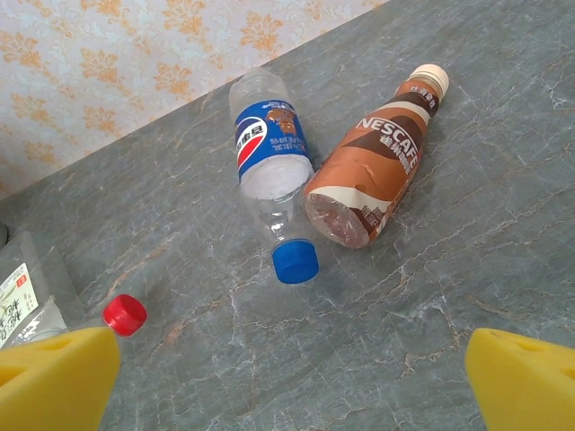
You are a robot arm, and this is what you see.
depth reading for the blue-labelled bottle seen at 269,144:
28.7cm.
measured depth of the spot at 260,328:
26.3cm.
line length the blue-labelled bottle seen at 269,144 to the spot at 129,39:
29.4cm.
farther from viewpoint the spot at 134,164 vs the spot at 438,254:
The spot at 134,164.
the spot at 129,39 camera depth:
44.2cm.
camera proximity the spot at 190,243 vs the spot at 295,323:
The spot at 295,323.
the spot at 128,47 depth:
45.0cm.
